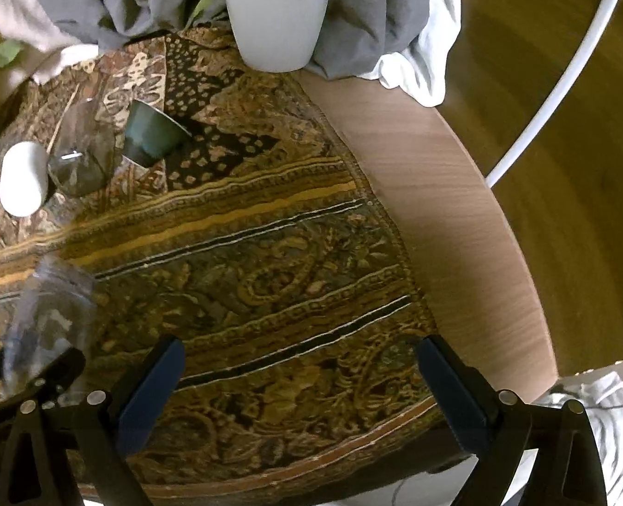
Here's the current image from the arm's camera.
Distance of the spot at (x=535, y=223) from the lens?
237 millimeters
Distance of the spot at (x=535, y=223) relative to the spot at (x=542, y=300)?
84 millimeters
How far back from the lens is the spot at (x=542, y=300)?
232 millimeters
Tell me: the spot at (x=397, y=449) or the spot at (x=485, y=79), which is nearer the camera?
The spot at (x=397, y=449)
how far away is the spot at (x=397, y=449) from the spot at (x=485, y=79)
390 millimeters
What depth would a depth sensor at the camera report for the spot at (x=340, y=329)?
199 millimeters
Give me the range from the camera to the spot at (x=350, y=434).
166 millimeters
